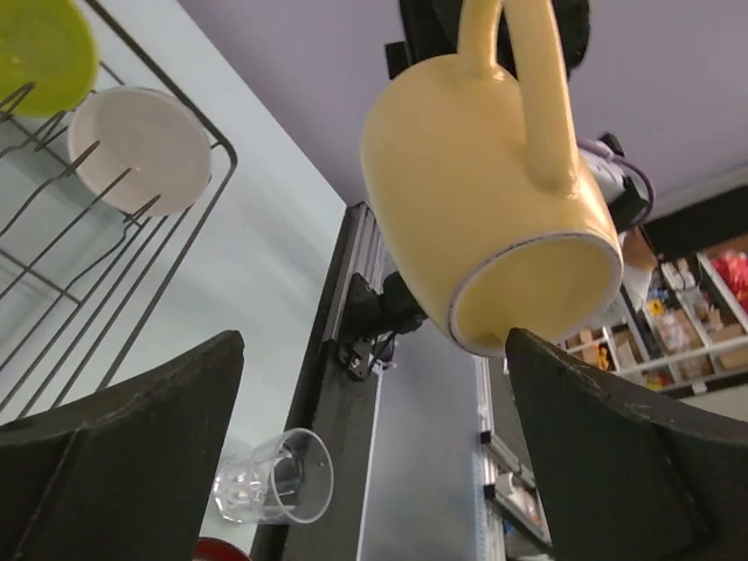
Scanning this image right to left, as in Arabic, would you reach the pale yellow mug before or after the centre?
before

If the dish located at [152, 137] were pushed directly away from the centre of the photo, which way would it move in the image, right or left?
left

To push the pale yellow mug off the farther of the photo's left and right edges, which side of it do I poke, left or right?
right

